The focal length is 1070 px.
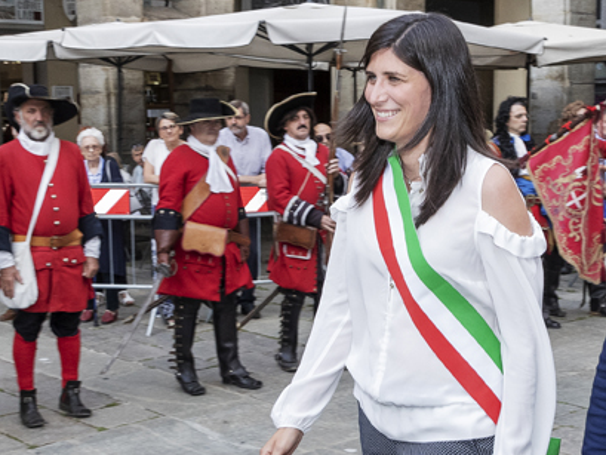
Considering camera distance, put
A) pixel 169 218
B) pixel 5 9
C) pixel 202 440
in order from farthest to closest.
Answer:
pixel 5 9 > pixel 169 218 > pixel 202 440

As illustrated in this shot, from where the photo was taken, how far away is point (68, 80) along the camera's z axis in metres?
19.8

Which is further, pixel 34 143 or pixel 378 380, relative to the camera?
pixel 34 143

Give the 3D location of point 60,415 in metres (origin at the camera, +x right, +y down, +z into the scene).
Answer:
(-1.45, 1.13, 6.33)

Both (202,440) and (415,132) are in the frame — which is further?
(202,440)

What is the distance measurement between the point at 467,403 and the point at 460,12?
23431 millimetres

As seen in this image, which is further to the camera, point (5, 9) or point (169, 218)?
point (5, 9)

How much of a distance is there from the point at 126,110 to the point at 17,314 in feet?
29.6

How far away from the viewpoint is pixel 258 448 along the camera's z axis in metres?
5.63

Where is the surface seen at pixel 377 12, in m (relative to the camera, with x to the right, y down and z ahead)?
(0.62, -1.79, 9.01)

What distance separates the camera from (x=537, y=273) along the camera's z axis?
94.2 inches

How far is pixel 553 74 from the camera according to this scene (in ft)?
52.5

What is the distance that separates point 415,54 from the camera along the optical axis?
7.87 feet

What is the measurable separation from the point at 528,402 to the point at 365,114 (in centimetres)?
77

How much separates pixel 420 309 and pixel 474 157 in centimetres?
36

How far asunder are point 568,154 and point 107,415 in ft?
14.3

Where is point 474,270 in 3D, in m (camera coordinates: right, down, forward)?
(0.37, 0.09, 2.34)

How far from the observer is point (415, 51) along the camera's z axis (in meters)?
2.40

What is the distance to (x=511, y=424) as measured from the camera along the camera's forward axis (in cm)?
222

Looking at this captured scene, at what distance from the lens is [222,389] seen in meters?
7.02

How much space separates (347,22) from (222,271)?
2.58m

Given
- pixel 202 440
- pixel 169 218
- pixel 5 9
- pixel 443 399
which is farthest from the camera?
pixel 5 9

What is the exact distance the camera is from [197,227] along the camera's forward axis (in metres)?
6.83
